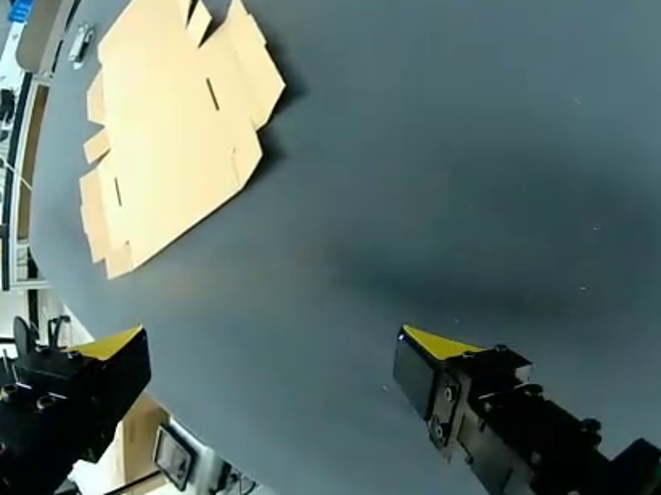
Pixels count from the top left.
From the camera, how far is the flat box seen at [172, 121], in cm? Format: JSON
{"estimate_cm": 31.2}
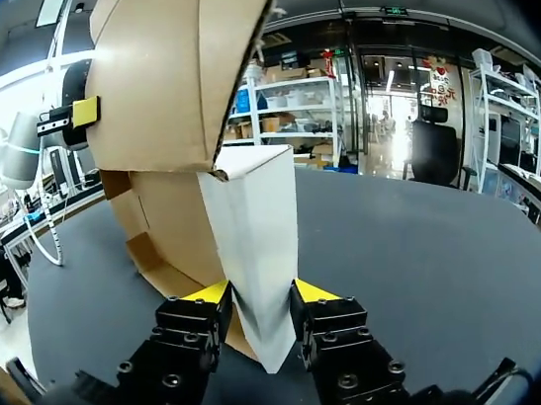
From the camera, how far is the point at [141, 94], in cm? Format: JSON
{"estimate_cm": 7.5}
